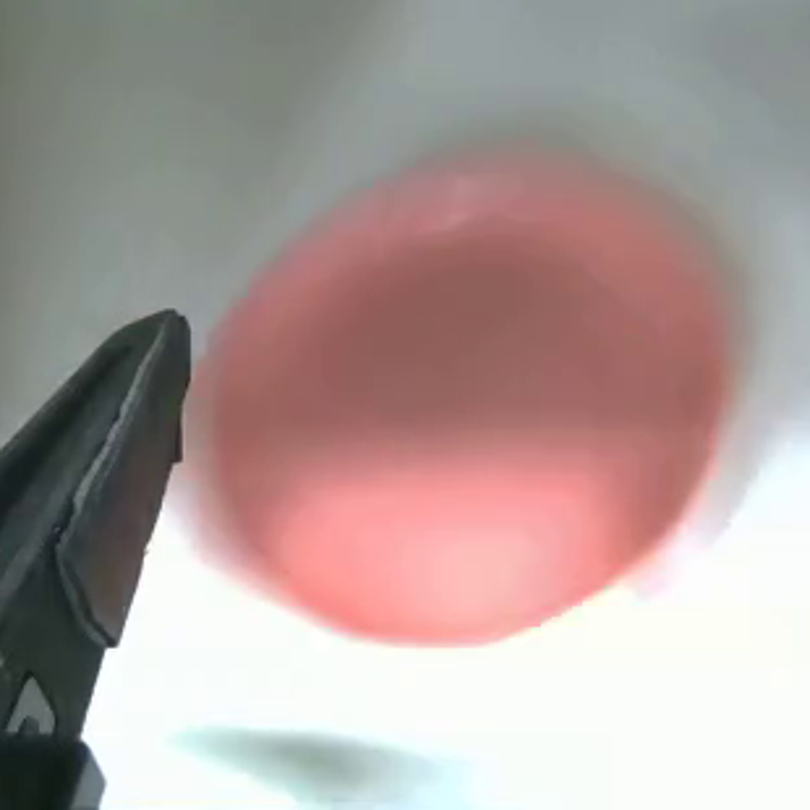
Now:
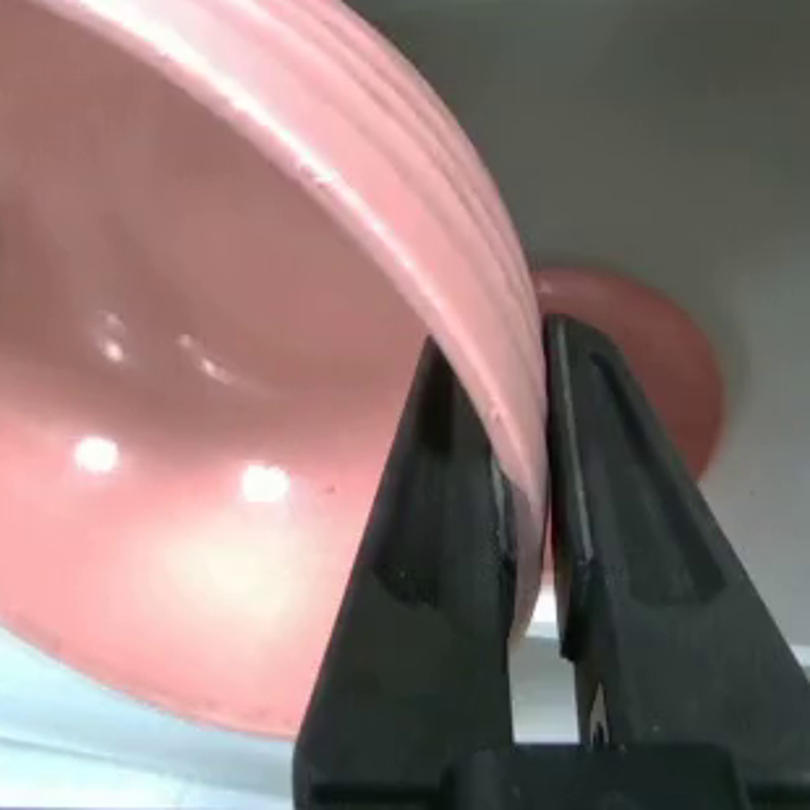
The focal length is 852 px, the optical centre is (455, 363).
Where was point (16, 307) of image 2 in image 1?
out of view
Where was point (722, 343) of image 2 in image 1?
[729, 260]
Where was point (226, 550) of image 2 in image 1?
out of view
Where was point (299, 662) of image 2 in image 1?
out of view
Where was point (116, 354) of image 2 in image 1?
out of view
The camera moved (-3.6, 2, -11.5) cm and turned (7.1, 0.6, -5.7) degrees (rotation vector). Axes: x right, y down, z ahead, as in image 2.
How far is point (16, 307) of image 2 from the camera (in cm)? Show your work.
In image 1: out of view, so can't triangulate
Depth: about 16.9 cm
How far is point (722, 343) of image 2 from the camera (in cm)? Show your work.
In image 1: (729, 260)
Lens distortion: small
Corrected for the turn = (729, 260) rotated by (-7.1, -0.6, 5.7) degrees = (721, 393)
Shift in y = 393 - 343 = 50 px
Pixels from centre = 393 - 363 = 30 px
Depth = (focal length * move down - pixels from centre * move ahead) / shift = (852 * 2 - 30 * (-11.5)) / 50 = (1704 - (-345)) / 50 = 2049 / 50 = 41.0 cm
